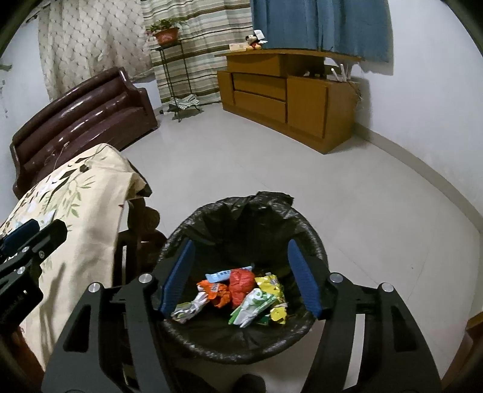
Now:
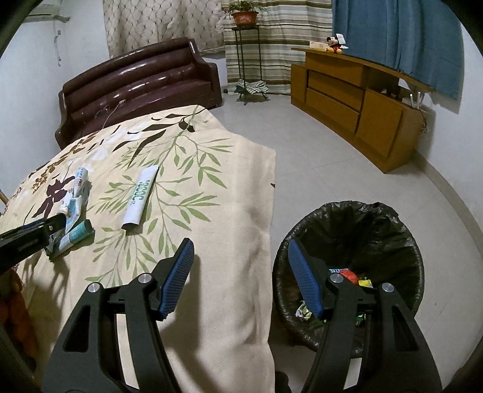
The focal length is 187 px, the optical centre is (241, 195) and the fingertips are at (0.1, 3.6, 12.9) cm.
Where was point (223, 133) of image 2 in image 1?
[94, 170]
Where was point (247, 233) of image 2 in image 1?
[84, 248]
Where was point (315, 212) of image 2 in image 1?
[188, 218]
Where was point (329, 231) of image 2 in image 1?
[207, 234]
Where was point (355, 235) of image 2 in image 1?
[243, 231]
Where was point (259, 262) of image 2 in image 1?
[97, 269]
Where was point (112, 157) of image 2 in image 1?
[38, 208]
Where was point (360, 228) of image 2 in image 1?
[244, 223]
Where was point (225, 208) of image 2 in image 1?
[74, 232]
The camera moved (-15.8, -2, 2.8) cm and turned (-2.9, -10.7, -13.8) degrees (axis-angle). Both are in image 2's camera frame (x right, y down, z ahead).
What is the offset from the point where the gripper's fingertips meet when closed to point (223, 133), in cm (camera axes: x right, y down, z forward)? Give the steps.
In image 1: (94, 170)
Lens distortion: too large to triangulate
Depth by eye ≈ 25.2 cm
Right of the camera ≈ -2.5 cm
Down from the camera ≈ -8.7 cm
From the fingertips = (right, down, depth) - fingertips = (-2.5, -8.7, 25.2) - (0.1, 3.6, 12.9) = (-2.6, -12.3, 12.3) cm
If I closed now, would that point be between the fingertips? no
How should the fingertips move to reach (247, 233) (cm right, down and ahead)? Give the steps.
In image 1: (84, 248)
Lens distortion: too large to triangulate
Depth by eye ≈ 14.8 cm
Right of the camera = (x - centre x) × depth / focal length = (247 - 241) × 14.8 / 187 = 0.5 cm
Down from the camera = (y - centre y) × depth / focal length = (233 - 195) × 14.8 / 187 = 3.0 cm
From the fingertips = (right, down, depth) - fingertips = (0.5, 3.0, 14.8) - (0.1, 3.6, 12.9) = (0.4, -0.6, 1.9) cm
If I closed now, would that point be between the fingertips? no
